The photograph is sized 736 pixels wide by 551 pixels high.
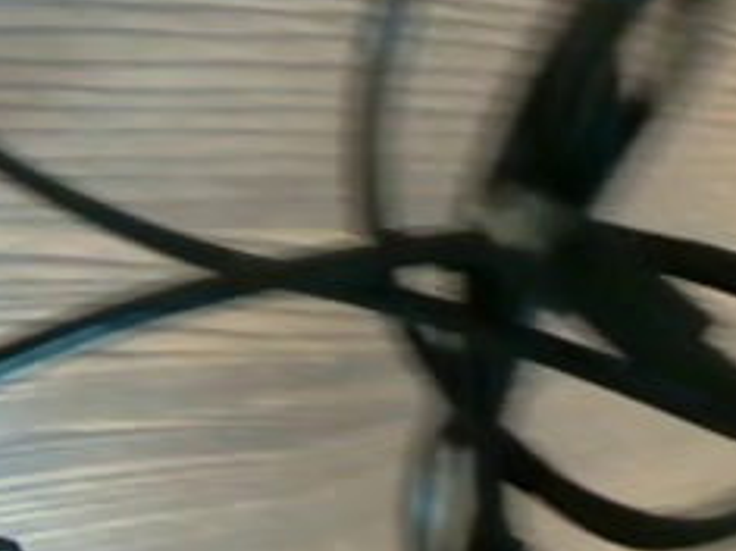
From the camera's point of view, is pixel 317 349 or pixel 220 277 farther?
pixel 317 349

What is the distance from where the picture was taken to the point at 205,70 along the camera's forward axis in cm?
37.3

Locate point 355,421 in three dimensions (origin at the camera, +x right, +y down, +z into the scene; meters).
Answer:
(-0.004, 0.063, 0.449)

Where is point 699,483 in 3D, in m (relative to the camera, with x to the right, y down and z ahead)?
(0.211, 0.133, 0.629)

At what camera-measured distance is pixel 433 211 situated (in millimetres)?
450

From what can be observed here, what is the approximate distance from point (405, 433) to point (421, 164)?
12.3cm

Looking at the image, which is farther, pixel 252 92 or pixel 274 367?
pixel 274 367

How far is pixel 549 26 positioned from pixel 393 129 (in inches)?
3.94

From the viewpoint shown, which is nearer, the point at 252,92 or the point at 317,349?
the point at 252,92

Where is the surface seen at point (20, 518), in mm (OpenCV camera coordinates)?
(-115, 82, 371)

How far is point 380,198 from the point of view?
1.413 feet

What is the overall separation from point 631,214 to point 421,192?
0.482ft

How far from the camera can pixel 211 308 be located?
0.395 meters

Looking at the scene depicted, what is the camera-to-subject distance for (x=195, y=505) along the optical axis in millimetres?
411

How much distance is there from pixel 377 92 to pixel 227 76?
0.219 feet

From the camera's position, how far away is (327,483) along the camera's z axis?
44.7 cm

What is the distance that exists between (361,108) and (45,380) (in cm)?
15.5

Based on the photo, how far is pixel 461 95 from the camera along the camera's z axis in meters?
0.444

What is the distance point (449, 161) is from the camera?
448 mm

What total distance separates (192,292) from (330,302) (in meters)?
0.062

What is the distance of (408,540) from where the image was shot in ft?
1.593
